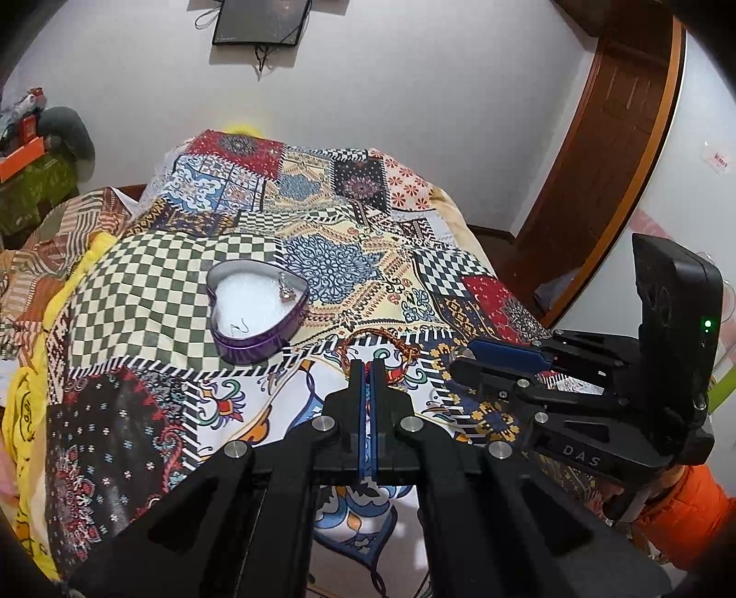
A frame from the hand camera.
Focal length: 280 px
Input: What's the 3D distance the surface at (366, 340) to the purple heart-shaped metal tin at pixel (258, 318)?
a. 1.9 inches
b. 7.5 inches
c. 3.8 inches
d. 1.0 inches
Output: c
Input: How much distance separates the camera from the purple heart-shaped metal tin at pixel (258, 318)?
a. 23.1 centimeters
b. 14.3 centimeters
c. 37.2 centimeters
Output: a
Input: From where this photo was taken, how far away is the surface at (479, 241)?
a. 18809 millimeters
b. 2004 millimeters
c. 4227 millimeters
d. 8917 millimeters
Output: b
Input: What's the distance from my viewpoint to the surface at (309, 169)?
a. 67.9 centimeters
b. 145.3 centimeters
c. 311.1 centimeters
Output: a
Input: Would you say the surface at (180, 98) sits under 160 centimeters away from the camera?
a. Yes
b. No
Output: a
